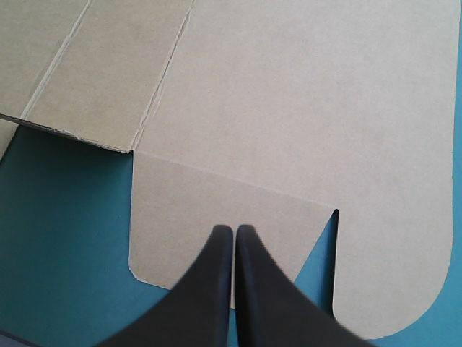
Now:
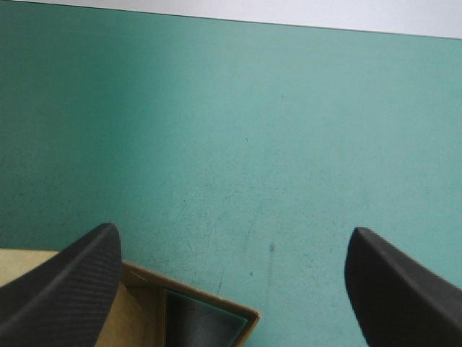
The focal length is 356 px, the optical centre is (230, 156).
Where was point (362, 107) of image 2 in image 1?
out of view
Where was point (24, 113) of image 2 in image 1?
out of view
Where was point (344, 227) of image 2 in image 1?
[420, 12]
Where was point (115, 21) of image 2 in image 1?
out of view
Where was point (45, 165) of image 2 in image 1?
out of view
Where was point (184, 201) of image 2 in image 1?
out of view
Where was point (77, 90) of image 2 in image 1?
out of view
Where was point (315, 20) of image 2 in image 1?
out of view
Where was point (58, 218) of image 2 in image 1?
out of view
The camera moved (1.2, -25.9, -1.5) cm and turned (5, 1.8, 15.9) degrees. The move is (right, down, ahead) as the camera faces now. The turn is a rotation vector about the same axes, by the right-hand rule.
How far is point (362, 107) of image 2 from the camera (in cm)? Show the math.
Match in image 1: out of view, so can't triangulate
Depth by eye ≈ 51.7 cm
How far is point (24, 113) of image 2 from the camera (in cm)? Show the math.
Match in image 1: out of view, so can't triangulate
Depth by eye ≈ 50.0 cm
